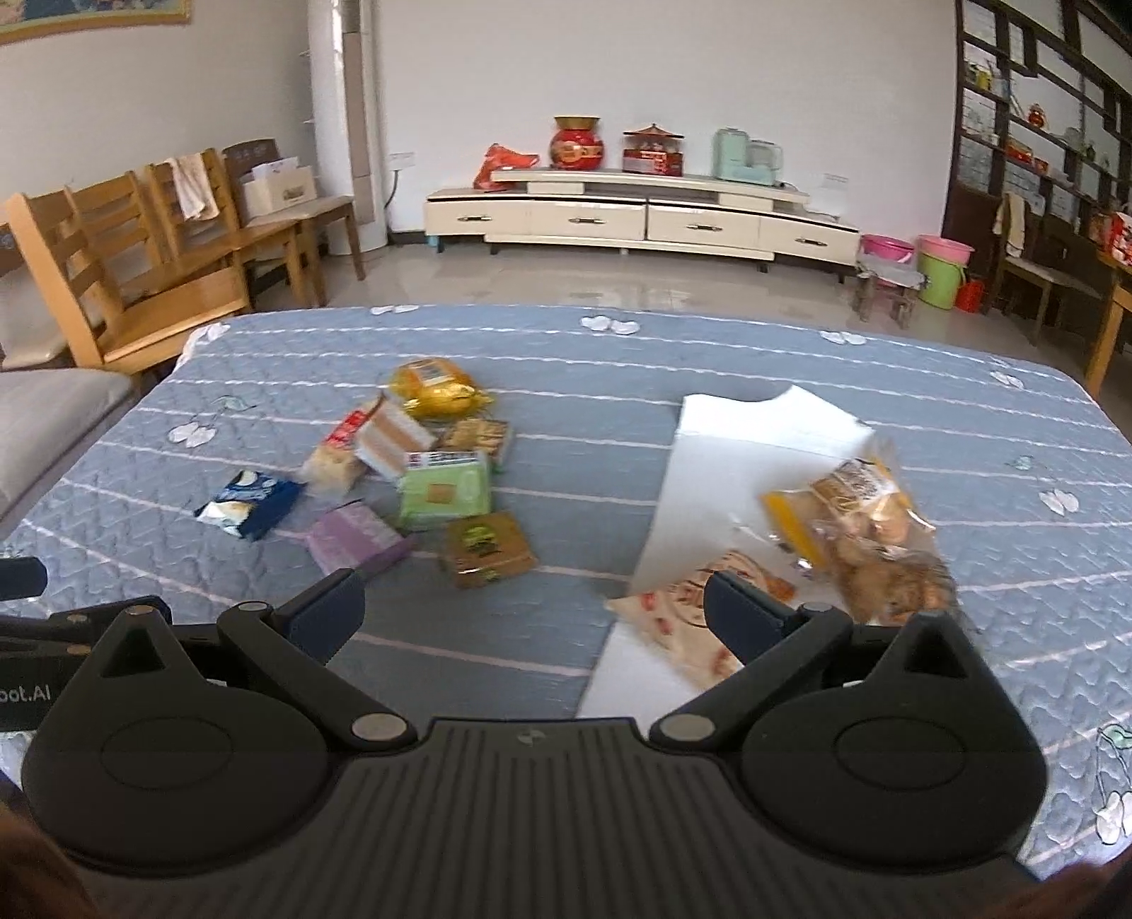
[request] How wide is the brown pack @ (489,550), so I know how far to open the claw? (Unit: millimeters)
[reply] It's about 47 mm across.
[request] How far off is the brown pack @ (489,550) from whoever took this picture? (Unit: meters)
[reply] That's 0.279 m.
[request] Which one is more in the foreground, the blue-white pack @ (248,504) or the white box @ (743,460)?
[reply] The blue-white pack is in front.
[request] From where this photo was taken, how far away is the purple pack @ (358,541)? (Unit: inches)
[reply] The purple pack @ (358,541) sits about 11.0 in away.
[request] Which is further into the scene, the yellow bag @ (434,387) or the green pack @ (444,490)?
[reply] The yellow bag.
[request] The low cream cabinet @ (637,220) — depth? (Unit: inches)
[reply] I'd say 96.2 in.
